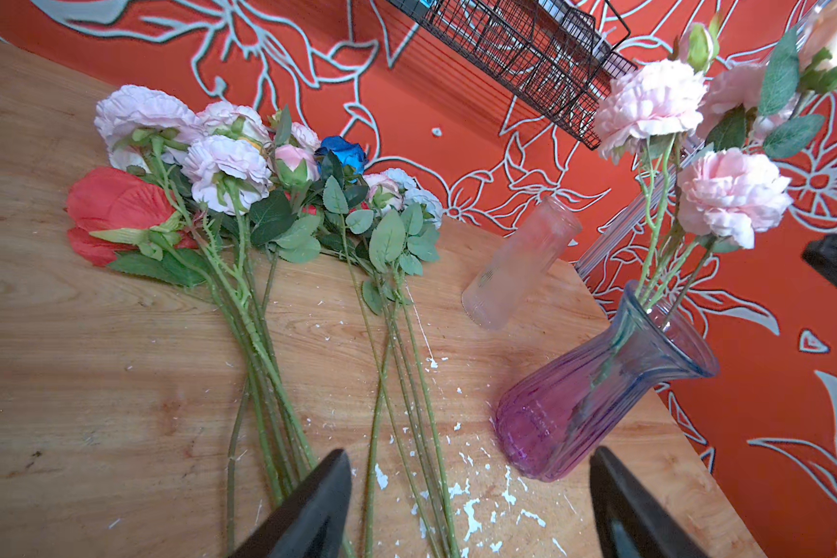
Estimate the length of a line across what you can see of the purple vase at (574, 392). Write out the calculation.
Physical span ≈ 23.4 cm
Opposite edges: (499, 444), (686, 318)
Span in the image = √((686 − 499)² + (444 − 318)²) = 225 px
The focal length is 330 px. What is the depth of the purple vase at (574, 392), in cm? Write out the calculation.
Distance = focal length × physical span / span in the image = 330 × 23.4 / 225 = 34.3 cm
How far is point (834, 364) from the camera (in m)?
0.549
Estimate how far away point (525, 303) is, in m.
0.642
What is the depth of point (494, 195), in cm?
74.6
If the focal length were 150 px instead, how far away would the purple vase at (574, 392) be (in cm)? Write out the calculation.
Distance = focal length × physical span / span in the image = 150 × 23.4 / 225 = 15.6 cm
